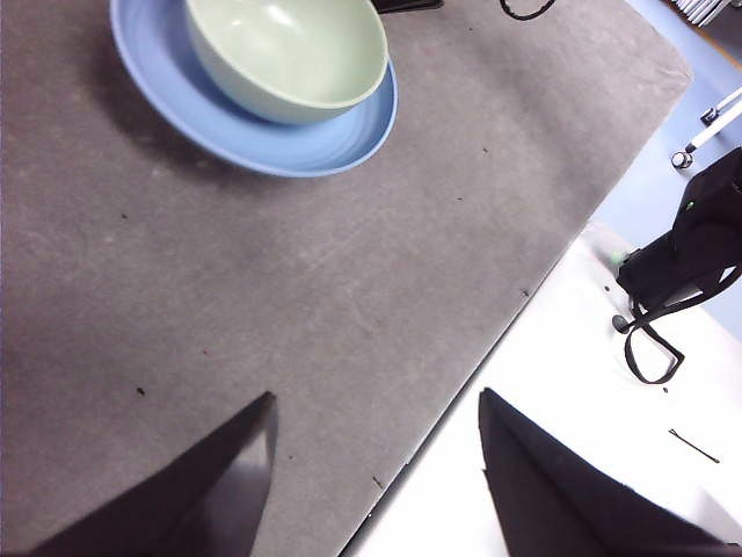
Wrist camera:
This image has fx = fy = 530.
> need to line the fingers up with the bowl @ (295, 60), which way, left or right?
left
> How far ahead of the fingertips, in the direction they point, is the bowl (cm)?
39.0 cm
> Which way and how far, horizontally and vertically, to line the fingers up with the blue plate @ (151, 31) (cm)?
left 16.8 cm, then up 10.5 cm
